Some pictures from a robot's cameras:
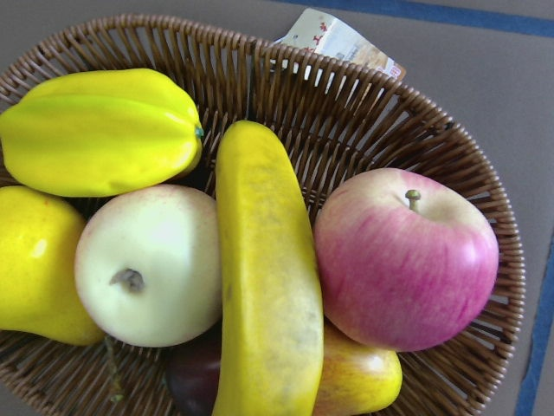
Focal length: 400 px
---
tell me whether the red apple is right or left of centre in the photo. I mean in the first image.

Right.

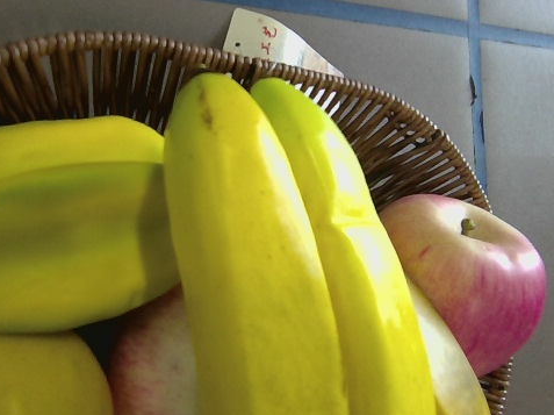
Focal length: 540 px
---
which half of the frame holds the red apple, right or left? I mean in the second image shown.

Right.

